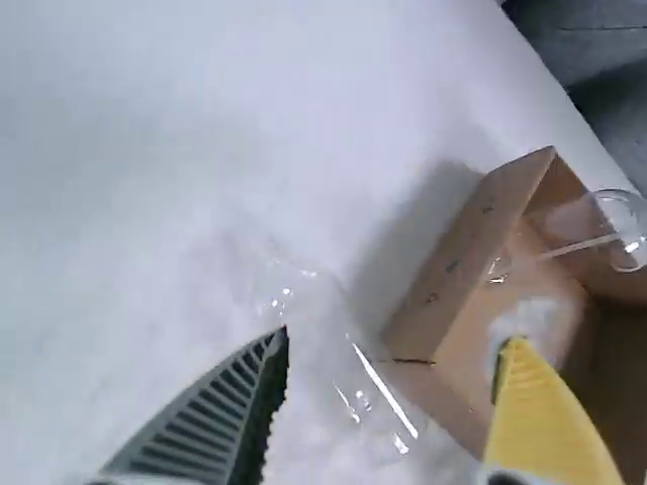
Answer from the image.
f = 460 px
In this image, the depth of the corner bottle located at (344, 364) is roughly 246 millimetres.
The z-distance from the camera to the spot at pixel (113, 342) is 197 millimetres.
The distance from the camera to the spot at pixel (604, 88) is 361 millimetres.
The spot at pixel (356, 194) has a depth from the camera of 271 millimetres.
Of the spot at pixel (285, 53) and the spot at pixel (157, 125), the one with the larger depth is the spot at pixel (285, 53).
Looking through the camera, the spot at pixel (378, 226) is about 275 millimetres away.
